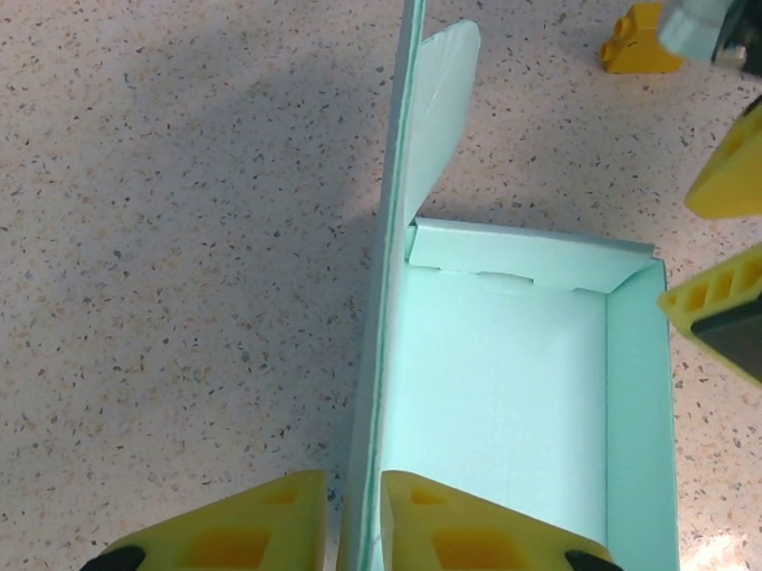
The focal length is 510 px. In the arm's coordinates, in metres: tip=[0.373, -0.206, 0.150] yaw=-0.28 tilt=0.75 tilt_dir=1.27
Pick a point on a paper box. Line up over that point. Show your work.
Paper box: pixel (516, 389)
Spot straight below the gripper: (351, 472)
Offset right in the image ≈ 0.076 m
Offset up in the image ≈ 0.036 m
Image right, in the arm's axes = (cos(yaw), sin(yaw)) = (cos(-0.28), sin(-0.28)) = (0.961, -0.276)
Image up, in the arm's axes = (-sin(yaw), cos(yaw)) = (0.276, 0.961)
Move = offset right × image right + offset up × image up = 0.076 × (0.961, -0.276) + 0.036 × (0.276, 0.961) = (0.083, 0.014) m
Goal = tip + move = (0.373, -0.206) + (0.083, 0.014) = (0.456, -0.192) m
Distance to move = √(0.083² + 0.014²) = 0.084 m
Already lined up (within 0.02 m)? 0.084 ≥ 0.02, so no
